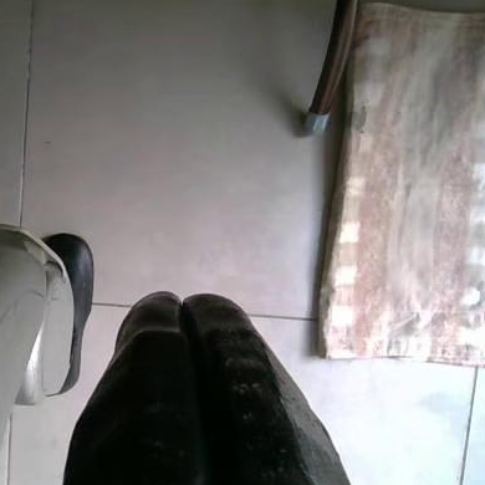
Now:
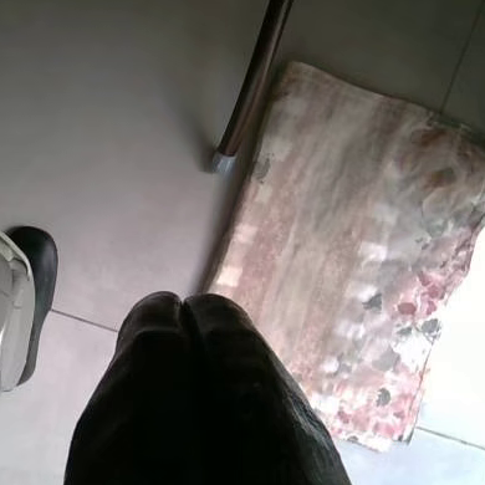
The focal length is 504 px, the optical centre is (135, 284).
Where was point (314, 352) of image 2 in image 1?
[451, 287]
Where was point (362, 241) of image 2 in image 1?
[474, 165]
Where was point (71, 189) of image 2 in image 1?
[172, 187]
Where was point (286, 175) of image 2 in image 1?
[383, 119]
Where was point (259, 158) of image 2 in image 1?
[354, 108]
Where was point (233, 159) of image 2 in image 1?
[327, 117]
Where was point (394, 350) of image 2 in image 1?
out of view
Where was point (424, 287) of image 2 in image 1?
out of view
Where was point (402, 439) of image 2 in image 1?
out of view
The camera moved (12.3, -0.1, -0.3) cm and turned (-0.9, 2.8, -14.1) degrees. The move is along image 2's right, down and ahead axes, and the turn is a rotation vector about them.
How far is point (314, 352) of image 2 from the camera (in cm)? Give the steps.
Match in image 1: (451, 287)
Lens distortion: small
Without the rotation = (451, 287) rotated by (0.9, -2.8, 14.1) degrees = (409, 351)
Parallax in x = 409 - 314 = 95 px
Pixels from centre = 409 - 135 = 274 px
Depth = (focal length · move right - pixels from centre · move ahead) / parallax = (504 · 12.3 - 274 · (-0.3)) / 95 = (6199.2 - (-82.2)) / 95 = 6281.4 / 95 = 66.1 cm
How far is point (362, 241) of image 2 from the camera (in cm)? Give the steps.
Match in image 1: (474, 165)
Lens distortion: small
Without the rotation = (474, 165) rotated by (0.9, -2.8, 14.1) degrees = (459, 241)
Parallax in x = 459 - 362 = 97 px
Pixels from centre = 459 - 135 = 324 px
Depth = (focal length · move right - pixels from centre · move ahead) / parallax = (504 · 12.3 - 324 · (-0.3)) / 97 = (6199.2 - (-97.2)) / 97 = 6296.4 / 97 = 64.9 cm
